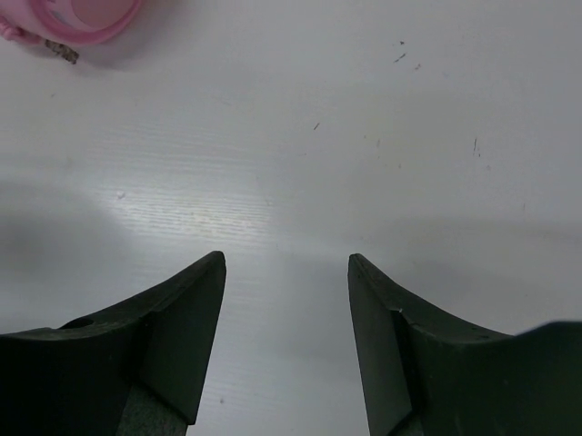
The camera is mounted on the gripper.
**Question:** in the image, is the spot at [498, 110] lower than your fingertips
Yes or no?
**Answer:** No

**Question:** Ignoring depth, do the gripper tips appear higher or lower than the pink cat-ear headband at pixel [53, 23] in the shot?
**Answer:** Lower

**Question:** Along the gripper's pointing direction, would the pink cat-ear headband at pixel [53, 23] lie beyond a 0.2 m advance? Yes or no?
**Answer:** No

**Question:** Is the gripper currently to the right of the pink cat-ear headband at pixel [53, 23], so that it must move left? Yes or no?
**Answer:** Yes

